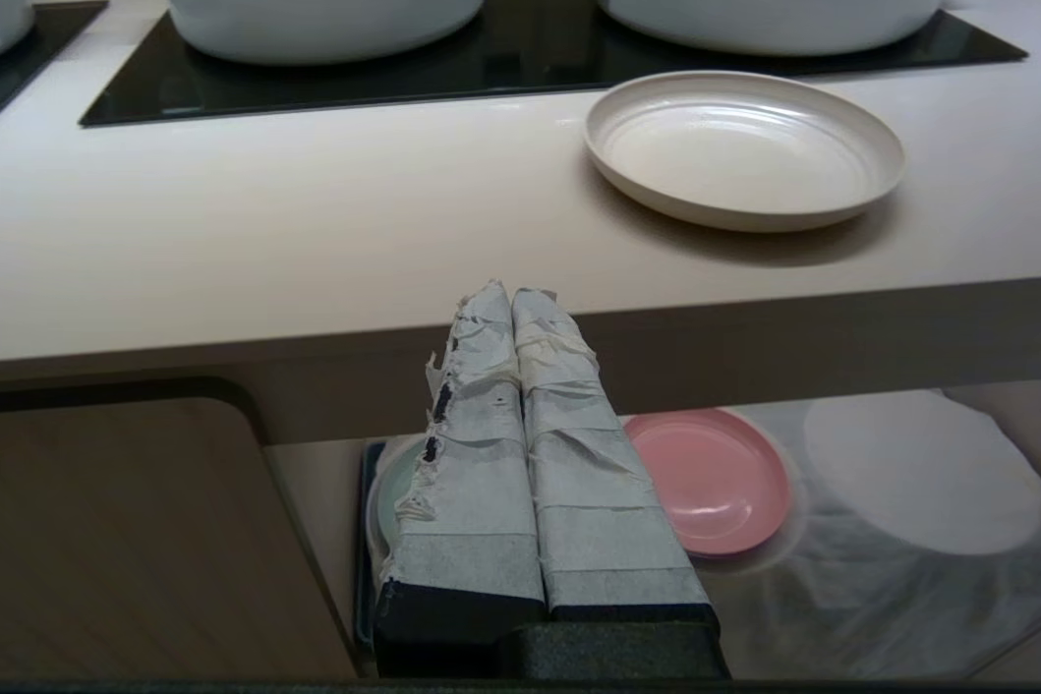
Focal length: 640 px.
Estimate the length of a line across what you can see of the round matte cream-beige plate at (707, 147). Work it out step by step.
Physical size ≈ 19.2 cm
Edges: (585, 133), (903, 171)
Size in pixels = √((903 − 585)² + (171 − 133)²) = 320 px
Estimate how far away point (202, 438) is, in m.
0.376
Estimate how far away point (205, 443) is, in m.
0.379
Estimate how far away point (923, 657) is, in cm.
71.9
